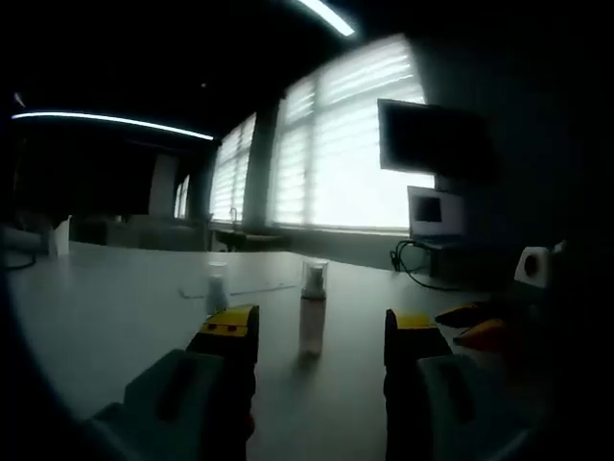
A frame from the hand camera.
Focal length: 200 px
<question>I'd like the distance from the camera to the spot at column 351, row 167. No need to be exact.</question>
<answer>Approximately 153 cm.</answer>
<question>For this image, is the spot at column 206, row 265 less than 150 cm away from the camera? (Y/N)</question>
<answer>Y.</answer>
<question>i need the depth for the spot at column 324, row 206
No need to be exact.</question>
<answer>Approximately 170 cm.</answer>
